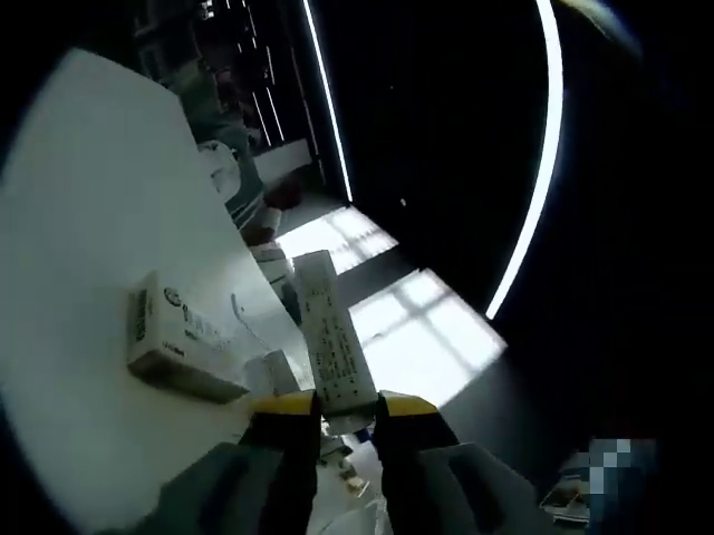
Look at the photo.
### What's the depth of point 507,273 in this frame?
188.3 centimeters

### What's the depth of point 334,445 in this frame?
30.6 centimeters

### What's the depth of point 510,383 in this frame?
209.1 centimeters

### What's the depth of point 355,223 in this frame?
449.8 centimeters

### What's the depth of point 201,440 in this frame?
11.1 centimeters

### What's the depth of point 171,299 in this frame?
12.8 centimeters

